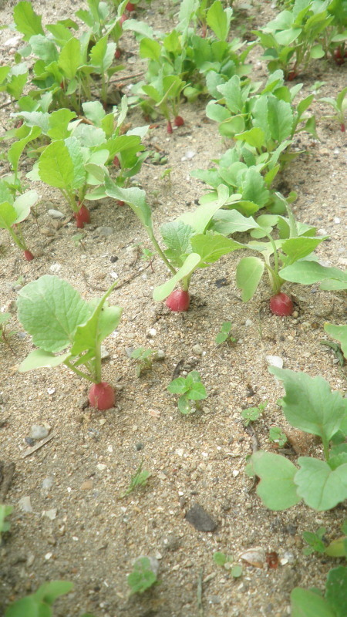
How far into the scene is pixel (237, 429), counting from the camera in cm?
~55.3 cm
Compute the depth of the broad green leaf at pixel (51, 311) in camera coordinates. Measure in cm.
~53.0 cm
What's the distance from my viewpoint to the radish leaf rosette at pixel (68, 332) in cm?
~53.2 cm
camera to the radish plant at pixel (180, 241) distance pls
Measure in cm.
~59.7 cm
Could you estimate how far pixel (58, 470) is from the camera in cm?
~53.4 cm
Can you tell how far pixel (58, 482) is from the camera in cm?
~52.7 cm
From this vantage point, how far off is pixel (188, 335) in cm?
~61.7 cm
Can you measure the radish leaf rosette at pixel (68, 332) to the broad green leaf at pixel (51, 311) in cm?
~2.0 cm
